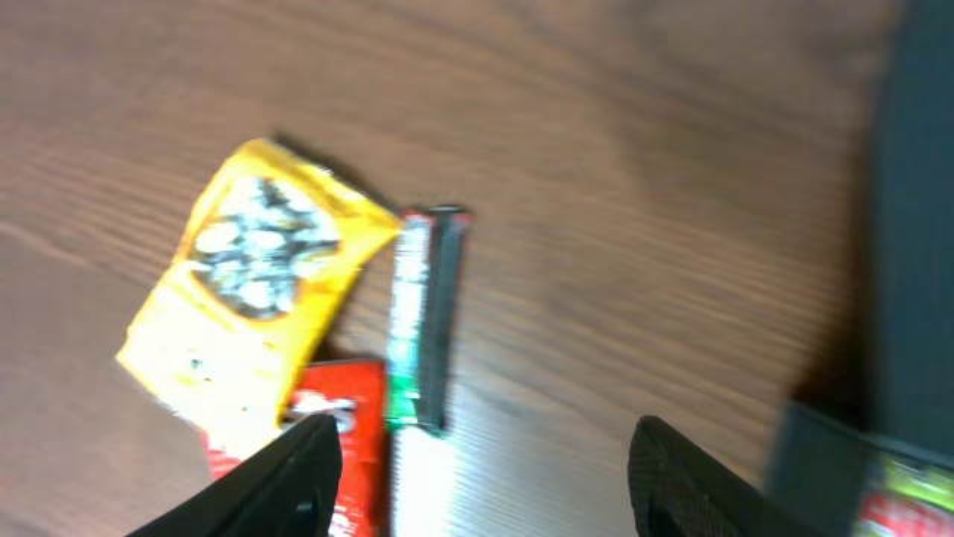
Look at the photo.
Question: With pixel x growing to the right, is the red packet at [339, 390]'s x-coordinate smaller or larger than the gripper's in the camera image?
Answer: smaller

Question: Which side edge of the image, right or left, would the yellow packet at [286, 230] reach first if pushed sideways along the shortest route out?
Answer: left

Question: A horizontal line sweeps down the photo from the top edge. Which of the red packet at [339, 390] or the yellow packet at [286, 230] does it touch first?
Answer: the yellow packet

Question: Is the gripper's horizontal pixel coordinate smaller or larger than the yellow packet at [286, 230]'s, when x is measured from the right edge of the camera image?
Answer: smaller

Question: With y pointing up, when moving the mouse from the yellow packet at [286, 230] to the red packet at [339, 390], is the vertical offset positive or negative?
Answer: negative

